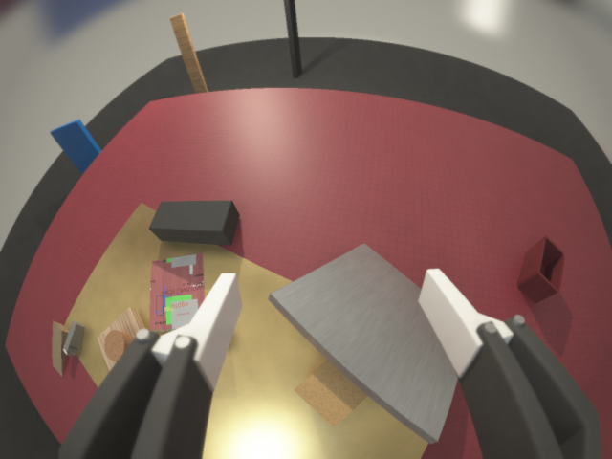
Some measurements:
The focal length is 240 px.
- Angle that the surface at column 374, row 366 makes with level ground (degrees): 36
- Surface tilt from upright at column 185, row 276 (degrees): 82
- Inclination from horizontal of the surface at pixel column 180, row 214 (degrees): 0
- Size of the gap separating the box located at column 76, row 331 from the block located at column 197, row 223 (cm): 21.9
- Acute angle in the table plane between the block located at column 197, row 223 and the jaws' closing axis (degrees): 5
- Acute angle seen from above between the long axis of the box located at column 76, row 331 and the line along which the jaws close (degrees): 72
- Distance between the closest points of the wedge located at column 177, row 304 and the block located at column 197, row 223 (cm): 1.5
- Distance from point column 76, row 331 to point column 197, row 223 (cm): 29.9
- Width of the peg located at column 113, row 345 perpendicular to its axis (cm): 4.1
